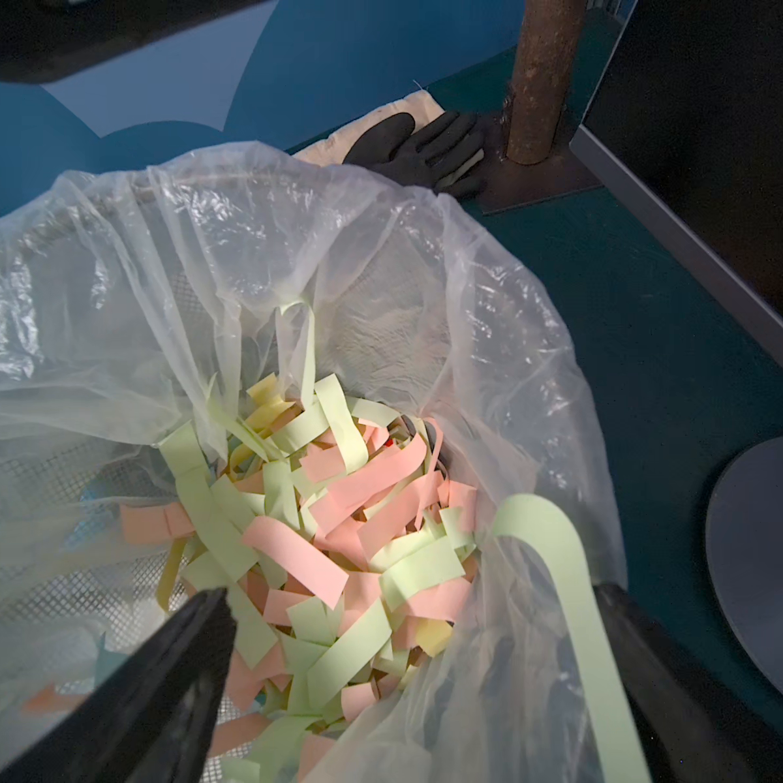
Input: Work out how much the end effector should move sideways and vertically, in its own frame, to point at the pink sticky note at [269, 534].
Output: 0.082 meters to the left, then 0.121 meters down
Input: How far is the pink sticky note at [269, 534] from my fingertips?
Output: approximately 0.200 meters
